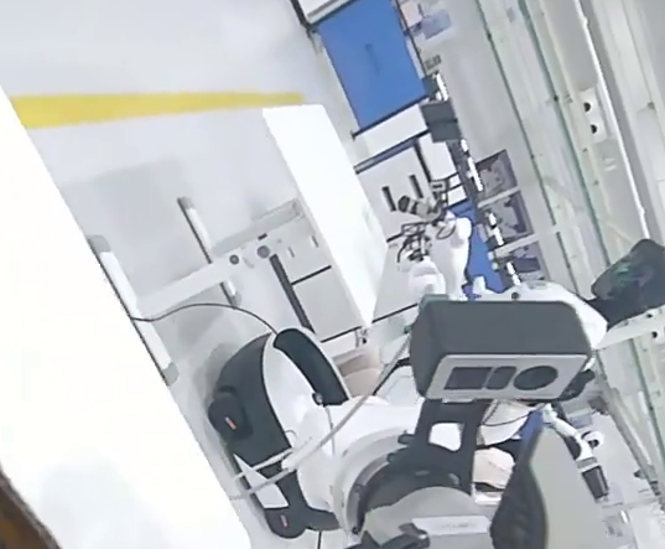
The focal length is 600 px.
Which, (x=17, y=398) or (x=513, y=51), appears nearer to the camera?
(x=17, y=398)

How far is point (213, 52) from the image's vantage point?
11.895 ft

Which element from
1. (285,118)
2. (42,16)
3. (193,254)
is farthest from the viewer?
(193,254)

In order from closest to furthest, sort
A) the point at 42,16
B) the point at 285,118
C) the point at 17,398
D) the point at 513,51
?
1. the point at 17,398
2. the point at 285,118
3. the point at 42,16
4. the point at 513,51

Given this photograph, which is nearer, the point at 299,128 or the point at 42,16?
the point at 299,128

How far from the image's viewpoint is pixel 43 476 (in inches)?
16.64

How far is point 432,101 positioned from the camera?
5.856 metres

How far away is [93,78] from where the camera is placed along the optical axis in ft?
7.248

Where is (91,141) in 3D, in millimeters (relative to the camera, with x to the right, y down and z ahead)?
(-805, -452, 2006)

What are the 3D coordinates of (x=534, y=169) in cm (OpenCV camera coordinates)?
(195.8, -99.3, 653.3)

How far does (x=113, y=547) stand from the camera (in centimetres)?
45.8

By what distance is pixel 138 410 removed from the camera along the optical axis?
1.906 feet

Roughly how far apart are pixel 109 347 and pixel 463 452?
1.316 ft

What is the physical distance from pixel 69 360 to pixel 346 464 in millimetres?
305

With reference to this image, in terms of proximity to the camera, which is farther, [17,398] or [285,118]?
[285,118]

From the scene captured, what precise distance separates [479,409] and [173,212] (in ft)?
7.275

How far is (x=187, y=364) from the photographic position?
191.0 cm

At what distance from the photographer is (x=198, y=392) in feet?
6.283

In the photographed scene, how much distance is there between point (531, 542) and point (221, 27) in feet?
13.829

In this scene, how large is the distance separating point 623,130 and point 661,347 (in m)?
2.193

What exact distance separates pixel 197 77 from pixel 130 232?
59.07 inches

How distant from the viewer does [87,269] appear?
597mm

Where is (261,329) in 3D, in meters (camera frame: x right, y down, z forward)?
(-0.297, 0.231, 2.572)
